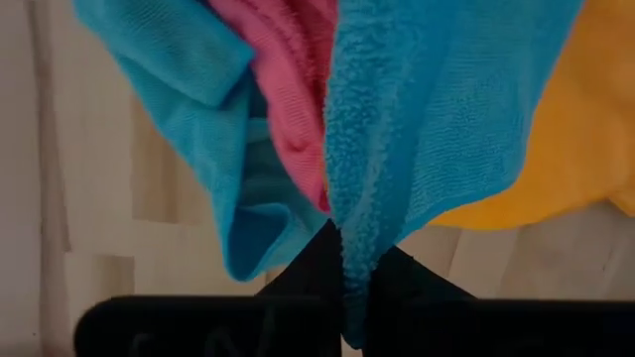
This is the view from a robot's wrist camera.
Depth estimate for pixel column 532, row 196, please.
Roughly 0.208 metres
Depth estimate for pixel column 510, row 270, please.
Roughly 0.242 metres
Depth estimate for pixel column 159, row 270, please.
Roughly 0.213 metres
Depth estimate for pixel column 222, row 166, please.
Roughly 0.167 metres
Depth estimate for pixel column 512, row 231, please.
Roughly 0.232 metres
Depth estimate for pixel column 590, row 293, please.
Roughly 0.256 metres
